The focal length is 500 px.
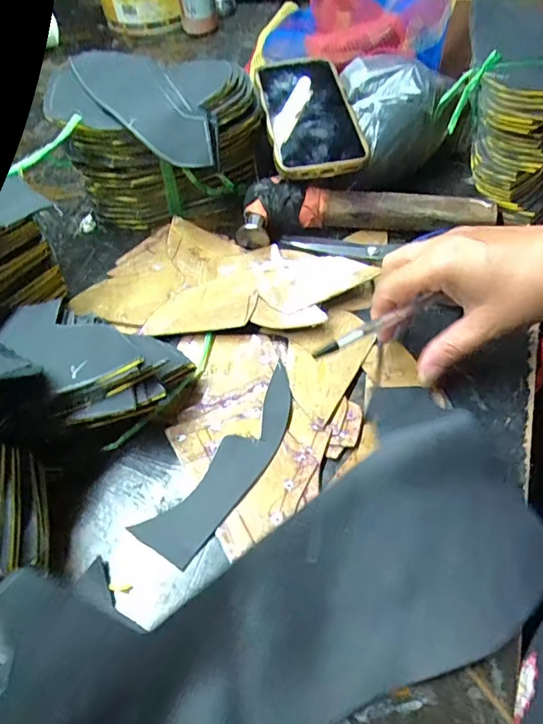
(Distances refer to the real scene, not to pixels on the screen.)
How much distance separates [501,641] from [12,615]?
24.4 centimetres

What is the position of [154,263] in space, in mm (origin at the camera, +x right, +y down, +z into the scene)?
(-105, -88, 452)

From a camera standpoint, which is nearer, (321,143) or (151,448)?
(151,448)

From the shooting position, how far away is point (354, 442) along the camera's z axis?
1.119 ft

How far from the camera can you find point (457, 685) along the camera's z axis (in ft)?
0.861

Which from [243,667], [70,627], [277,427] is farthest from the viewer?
[277,427]

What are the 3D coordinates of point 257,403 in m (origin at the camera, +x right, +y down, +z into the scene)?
(-0.010, 0.029, 0.362)

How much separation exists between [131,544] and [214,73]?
0.395m

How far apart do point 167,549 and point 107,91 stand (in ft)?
1.287

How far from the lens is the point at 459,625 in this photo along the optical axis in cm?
27.2

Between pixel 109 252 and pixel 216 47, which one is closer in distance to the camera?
pixel 109 252

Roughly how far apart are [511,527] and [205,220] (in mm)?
373

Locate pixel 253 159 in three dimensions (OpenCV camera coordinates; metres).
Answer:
(-0.017, -0.194, 0.482)

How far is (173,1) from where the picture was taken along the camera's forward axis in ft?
2.304

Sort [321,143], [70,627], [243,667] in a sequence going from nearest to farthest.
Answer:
1. [70,627]
2. [243,667]
3. [321,143]

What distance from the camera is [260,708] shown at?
25.7 centimetres

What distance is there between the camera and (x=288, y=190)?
444 mm

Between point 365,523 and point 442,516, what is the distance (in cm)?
4.7

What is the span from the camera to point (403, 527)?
0.294 meters

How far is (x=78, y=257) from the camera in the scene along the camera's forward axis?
0.480 metres

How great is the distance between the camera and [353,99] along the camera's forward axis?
489 millimetres

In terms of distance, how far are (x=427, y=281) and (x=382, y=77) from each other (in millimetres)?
272

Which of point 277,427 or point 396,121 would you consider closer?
point 277,427
